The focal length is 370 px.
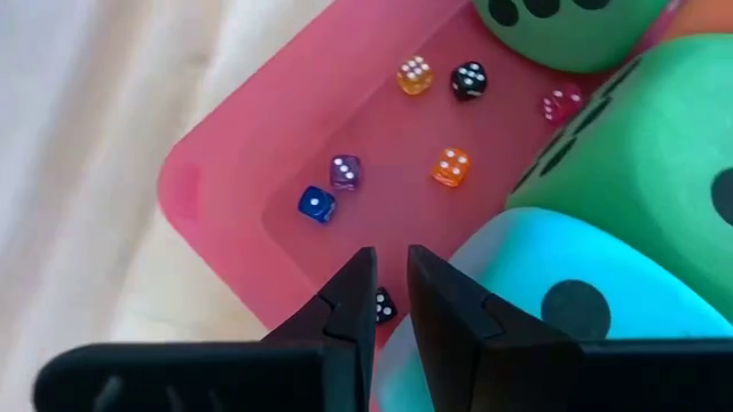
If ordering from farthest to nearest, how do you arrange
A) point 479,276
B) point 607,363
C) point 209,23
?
1. point 209,23
2. point 479,276
3. point 607,363

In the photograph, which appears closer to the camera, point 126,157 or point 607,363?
point 607,363

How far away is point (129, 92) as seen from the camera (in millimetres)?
186

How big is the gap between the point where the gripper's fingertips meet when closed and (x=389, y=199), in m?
0.067

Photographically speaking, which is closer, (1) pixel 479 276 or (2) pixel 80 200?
(1) pixel 479 276

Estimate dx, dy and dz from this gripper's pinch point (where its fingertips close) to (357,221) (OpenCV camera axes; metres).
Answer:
(-0.014, -0.011, 0.063)

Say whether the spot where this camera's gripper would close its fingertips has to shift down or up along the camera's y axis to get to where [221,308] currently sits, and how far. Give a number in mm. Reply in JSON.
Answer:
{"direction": "down", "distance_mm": 28}

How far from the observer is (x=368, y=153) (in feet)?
0.581

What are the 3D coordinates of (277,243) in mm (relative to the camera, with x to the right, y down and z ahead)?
(-40, 17, 171)

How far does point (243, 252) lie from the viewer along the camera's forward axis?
6.72 inches

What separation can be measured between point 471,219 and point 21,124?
0.737 feet

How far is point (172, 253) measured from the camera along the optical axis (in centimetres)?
17.1

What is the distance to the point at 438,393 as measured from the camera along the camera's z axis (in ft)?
0.265

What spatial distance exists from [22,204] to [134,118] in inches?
2.60

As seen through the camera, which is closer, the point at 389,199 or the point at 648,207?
the point at 648,207

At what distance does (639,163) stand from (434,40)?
124mm

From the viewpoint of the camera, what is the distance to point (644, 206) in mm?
89

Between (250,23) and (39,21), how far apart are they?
0.364 feet

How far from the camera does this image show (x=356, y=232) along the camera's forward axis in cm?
17.1

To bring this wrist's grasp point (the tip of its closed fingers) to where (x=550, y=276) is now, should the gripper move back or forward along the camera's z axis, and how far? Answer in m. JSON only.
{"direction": "back", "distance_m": 0.026}

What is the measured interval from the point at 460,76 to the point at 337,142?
0.066 meters

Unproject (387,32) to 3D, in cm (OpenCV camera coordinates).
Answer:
(1.2, -8.6, 18.6)

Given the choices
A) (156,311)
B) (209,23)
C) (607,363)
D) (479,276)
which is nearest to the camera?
(607,363)

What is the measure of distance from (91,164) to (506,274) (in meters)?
0.194

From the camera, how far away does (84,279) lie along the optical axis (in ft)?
0.558

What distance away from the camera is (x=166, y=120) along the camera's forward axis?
18.2 cm

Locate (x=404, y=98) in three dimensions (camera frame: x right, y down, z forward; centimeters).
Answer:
(2.0, -5.1, 18.1)
